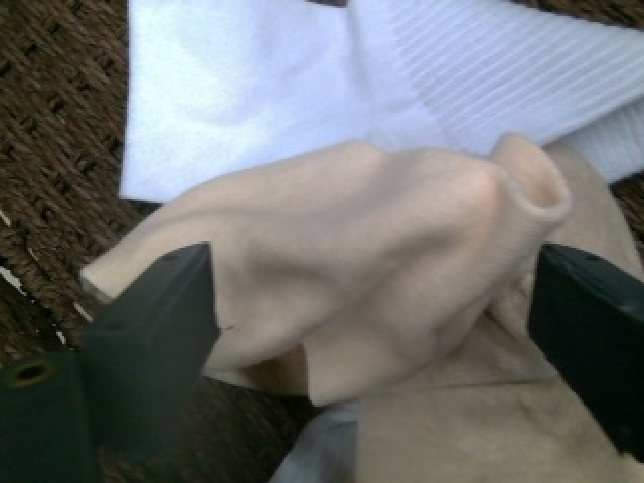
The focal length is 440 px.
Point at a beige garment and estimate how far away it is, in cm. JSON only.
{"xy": [371, 240], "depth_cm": 9.8}
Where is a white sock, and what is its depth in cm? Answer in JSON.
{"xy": [270, 79], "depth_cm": 14.9}
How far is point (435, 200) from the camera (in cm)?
9.5
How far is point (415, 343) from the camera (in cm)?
11.1
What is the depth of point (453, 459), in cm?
13.2
